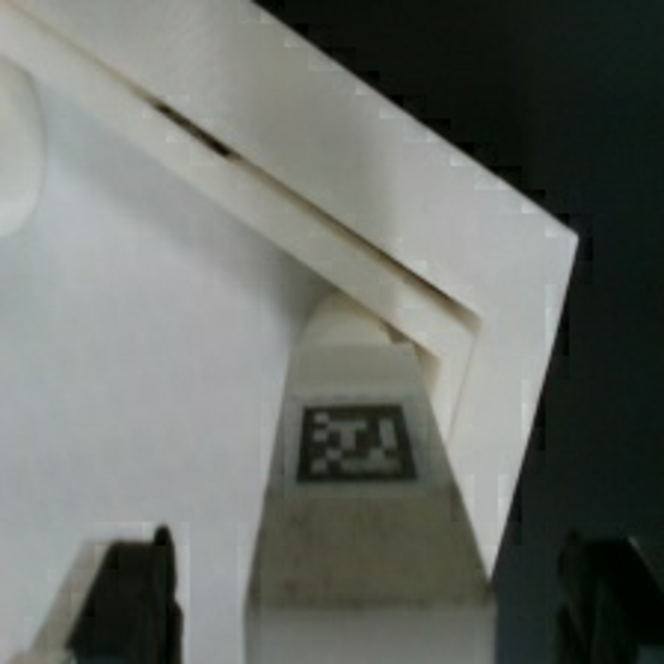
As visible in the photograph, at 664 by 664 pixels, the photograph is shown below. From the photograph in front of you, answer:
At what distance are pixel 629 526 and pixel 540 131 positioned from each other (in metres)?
0.085

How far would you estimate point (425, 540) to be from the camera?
6.7cm

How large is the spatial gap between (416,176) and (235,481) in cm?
8.2

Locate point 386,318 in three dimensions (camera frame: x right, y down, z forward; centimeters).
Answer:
(1.3, -0.1, 12.6)

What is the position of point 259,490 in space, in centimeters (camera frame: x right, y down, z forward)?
(-2.6, 3.1, 15.6)

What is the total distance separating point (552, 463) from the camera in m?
0.160

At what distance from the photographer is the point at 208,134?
0.118m

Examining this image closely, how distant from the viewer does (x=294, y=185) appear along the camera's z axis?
0.119 meters

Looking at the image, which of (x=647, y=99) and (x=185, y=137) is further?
(x=647, y=99)

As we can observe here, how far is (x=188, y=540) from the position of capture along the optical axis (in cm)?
15.7

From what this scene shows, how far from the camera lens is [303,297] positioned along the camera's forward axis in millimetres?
149

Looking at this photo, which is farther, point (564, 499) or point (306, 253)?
point (564, 499)

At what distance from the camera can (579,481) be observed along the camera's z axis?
0.161 metres

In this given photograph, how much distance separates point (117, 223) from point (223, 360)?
0.130ft

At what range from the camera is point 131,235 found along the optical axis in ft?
0.474

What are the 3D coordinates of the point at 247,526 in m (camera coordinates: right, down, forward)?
(-0.030, 0.038, 0.157)

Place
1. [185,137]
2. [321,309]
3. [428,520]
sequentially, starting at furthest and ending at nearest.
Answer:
[321,309] > [185,137] > [428,520]

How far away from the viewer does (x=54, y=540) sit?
0.510ft

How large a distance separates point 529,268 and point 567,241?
11mm

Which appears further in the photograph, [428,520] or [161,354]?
[161,354]

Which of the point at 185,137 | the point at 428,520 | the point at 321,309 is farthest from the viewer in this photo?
the point at 321,309

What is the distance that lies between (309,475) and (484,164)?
0.096m

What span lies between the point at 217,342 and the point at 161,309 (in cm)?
1.8
